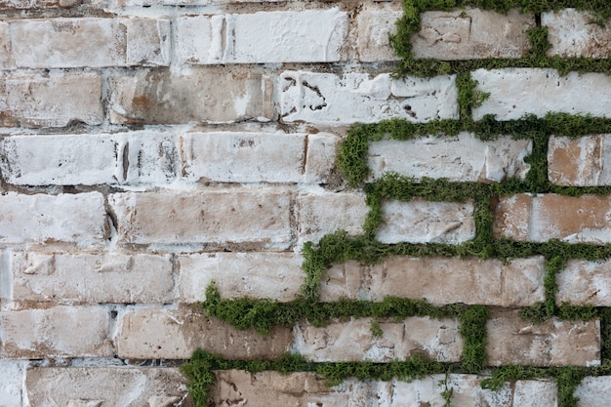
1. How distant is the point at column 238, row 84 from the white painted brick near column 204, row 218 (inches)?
Approximately 6.5 inches
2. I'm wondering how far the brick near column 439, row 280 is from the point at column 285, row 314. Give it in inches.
Approximately 7.4 inches
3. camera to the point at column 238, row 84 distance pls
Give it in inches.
Approximately 41.4 inches
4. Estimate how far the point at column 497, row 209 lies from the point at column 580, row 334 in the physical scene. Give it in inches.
Approximately 7.0 inches
